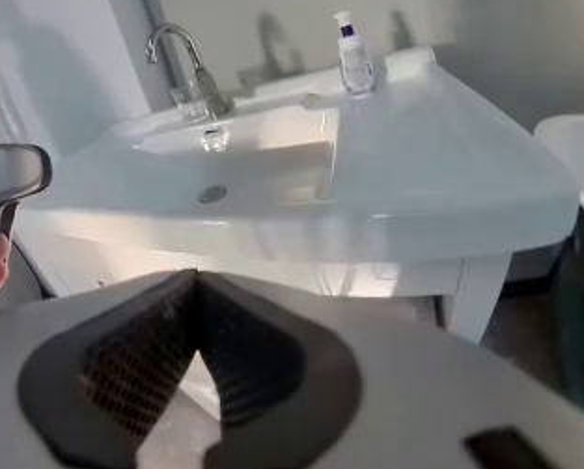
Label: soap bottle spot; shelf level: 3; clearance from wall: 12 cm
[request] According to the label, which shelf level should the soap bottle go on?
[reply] Shelf level 3
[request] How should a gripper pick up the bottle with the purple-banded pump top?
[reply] Grip it gently around the body, keeping it upright and avoiding pressing the pump.
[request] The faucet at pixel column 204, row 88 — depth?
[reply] 55.8 cm
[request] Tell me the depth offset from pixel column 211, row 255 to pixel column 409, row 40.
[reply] 32.4 cm
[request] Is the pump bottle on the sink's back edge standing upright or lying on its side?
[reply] Standing upright
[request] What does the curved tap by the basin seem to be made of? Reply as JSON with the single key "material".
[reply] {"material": "metal"}
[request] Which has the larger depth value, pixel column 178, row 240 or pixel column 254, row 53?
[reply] pixel column 254, row 53
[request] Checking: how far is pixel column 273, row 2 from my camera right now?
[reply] 58.4 cm
